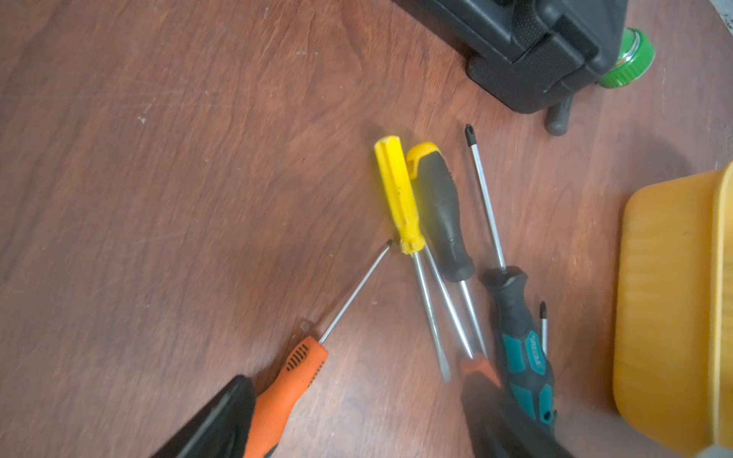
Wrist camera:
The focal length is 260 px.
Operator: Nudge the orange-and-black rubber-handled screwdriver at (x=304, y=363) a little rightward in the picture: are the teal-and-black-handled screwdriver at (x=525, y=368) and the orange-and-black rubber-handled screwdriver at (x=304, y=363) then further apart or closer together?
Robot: closer together
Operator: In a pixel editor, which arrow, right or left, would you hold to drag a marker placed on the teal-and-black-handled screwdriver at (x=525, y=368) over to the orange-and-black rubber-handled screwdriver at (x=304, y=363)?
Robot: left
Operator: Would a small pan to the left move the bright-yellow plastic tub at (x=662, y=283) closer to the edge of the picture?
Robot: yes
